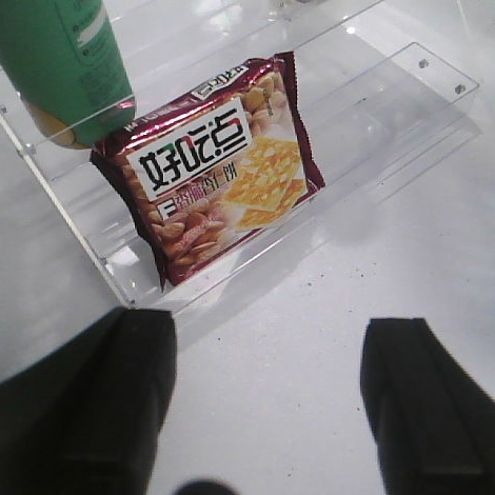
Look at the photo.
Working right-to-left across the frame, which of the maroon-edged cracker packet at (x=210, y=171) and the green bottle at (x=54, y=46) gets handled last, the green bottle at (x=54, y=46) or the maroon-edged cracker packet at (x=210, y=171)?

the green bottle

Suppose the image is cut down the middle and the two halves trade places. Would the green bottle at (x=54, y=46) then sit in the right-hand half?

yes

